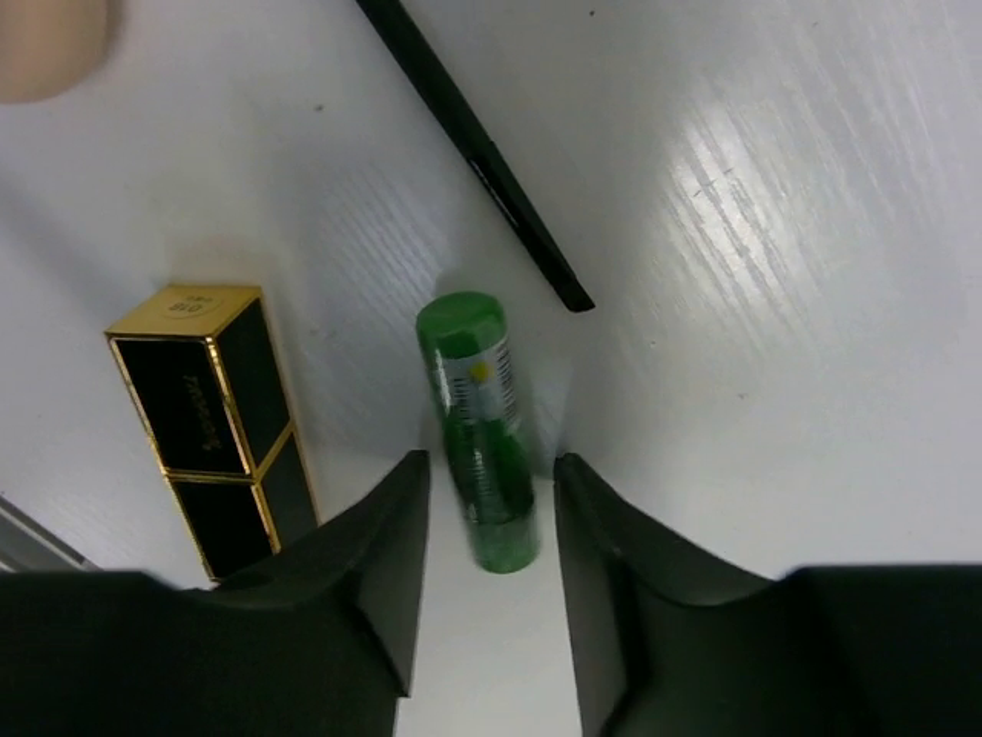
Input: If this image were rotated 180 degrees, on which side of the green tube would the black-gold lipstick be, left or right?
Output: Right.
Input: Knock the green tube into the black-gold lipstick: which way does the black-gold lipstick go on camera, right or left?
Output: Left.
